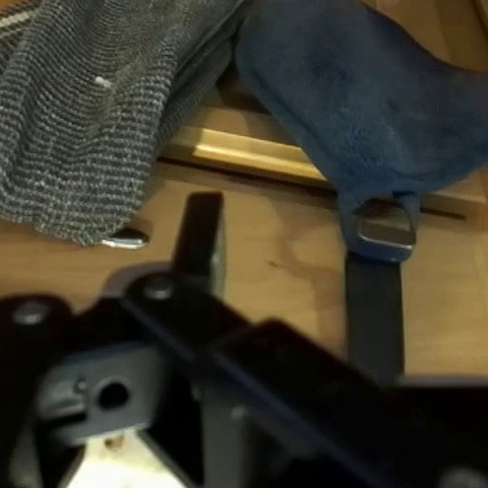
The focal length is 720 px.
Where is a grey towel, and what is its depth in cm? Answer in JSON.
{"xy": [71, 84], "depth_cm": 35.9}
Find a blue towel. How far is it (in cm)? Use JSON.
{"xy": [399, 121], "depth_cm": 37.1}
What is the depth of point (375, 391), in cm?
8.6
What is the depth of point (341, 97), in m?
0.39
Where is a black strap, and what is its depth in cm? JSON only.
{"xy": [374, 276], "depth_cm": 30.9}
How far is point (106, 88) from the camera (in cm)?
36.6
